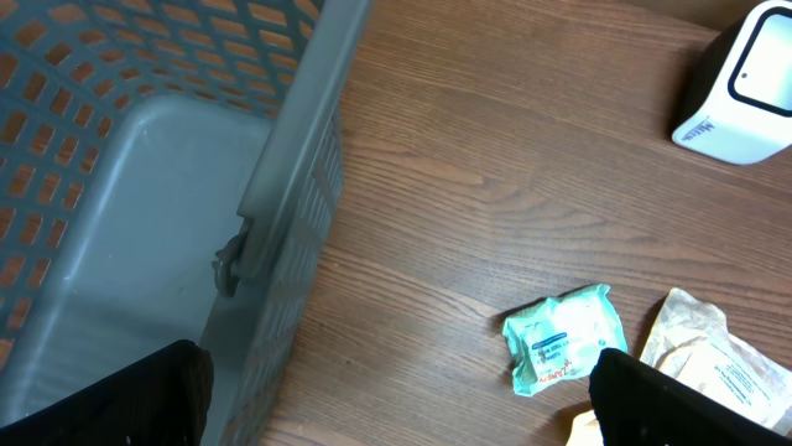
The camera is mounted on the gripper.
1. which direction does the grey basket near [133, 167] need to be dragged to reach the packet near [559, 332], right or left?
Right
2. Where is the packet vertically in the frame compared to the grey basket near [133, 167], up or down?
Down
3. Would the packet be too wide to fit between fingers spread 20 centimetres apart?
No
